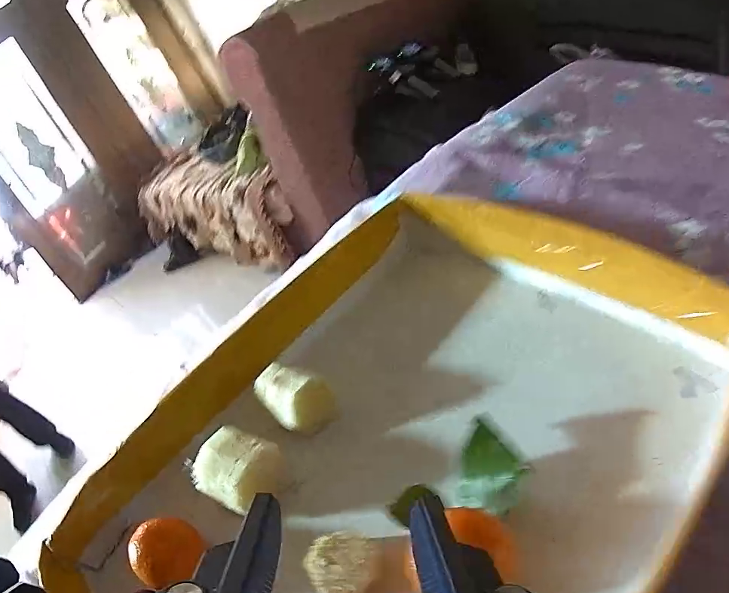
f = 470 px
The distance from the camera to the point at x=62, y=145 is 237cm.
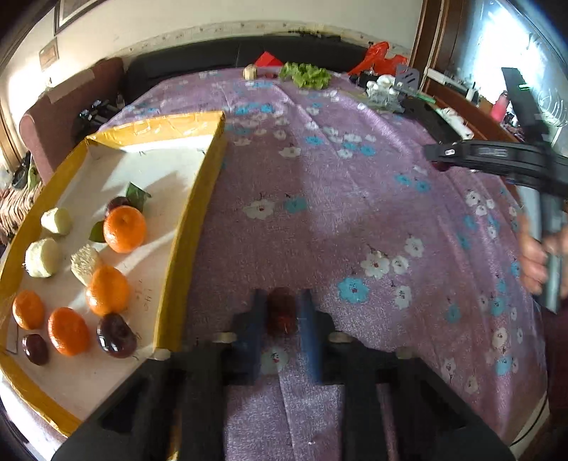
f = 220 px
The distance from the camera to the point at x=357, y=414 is 4cm.
